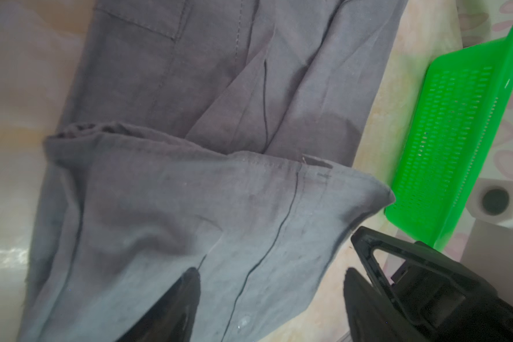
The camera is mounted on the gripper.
the bright green perforated basket located at (x=450, y=130) left/right of gripper: right
the bright green perforated basket located at (x=450, y=130) distance along gripper axis: 23.5 cm
